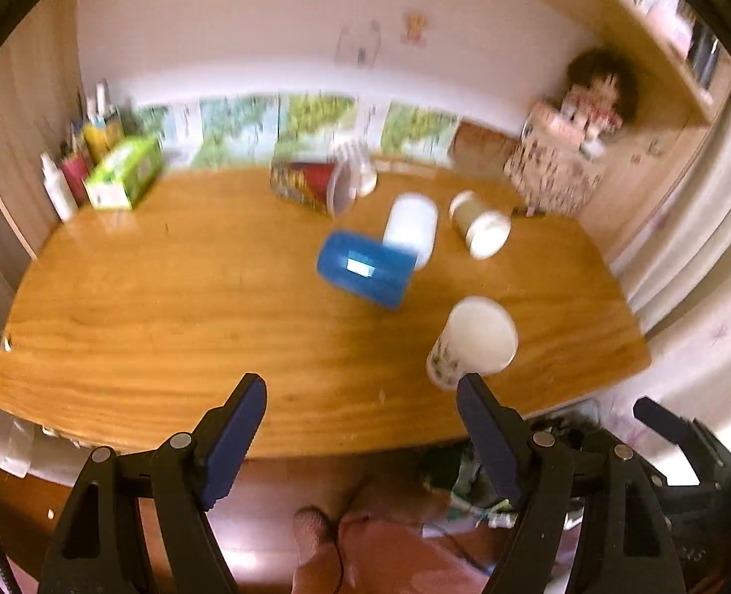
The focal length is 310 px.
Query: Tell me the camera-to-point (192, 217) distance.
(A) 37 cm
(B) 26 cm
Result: A
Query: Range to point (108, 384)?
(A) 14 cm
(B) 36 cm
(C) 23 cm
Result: C
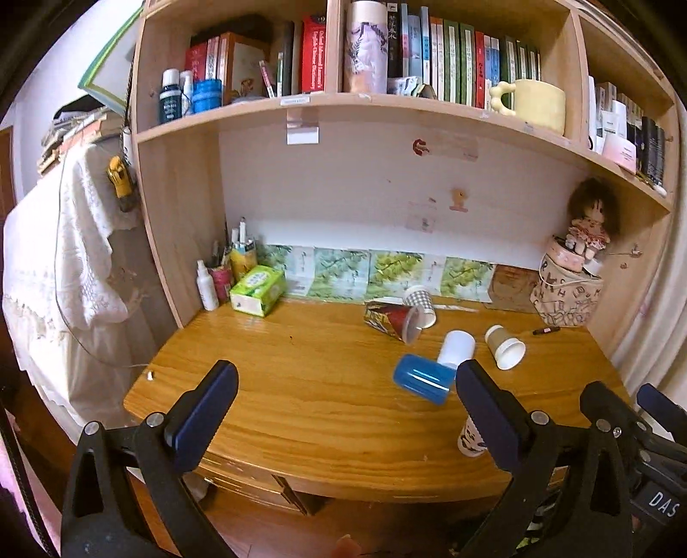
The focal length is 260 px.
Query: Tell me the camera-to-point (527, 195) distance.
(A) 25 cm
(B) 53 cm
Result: B
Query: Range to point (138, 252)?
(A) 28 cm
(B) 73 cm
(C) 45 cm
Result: C
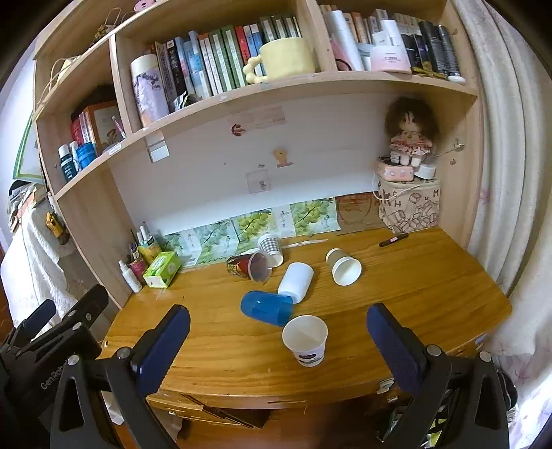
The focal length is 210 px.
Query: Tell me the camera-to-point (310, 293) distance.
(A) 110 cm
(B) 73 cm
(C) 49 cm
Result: C
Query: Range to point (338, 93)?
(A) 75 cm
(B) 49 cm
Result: B
